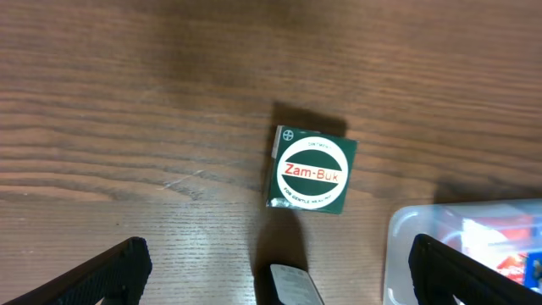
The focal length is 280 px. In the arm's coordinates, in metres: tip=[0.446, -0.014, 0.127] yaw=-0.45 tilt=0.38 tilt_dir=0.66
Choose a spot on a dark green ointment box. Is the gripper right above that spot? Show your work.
Dark green ointment box: at (313, 155)
Spot straight below the gripper: (243, 174)
Gap right in the image ≈ 0.051 m
Gap up in the image ≈ 0.019 m
Image right, in the arm's axes = (cos(yaw), sin(yaw)) = (cos(-0.45), sin(-0.45)) = (0.900, -0.435)
Image up, in the arm's axes = (-sin(yaw), cos(yaw)) = (0.435, 0.900)
Move = gap right × image right + gap up × image up = 0.051 × (0.900, -0.435) + 0.019 × (0.435, 0.900) = (0.054, -0.005) m
Goal = tip + move = (0.446, -0.014) + (0.054, -0.005) = (0.500, -0.019) m
Length of the move = √(0.054² + (-0.005)²) = 0.054 m
Lined up (within 0.02 m)? 0.054 ≥ 0.02, so no
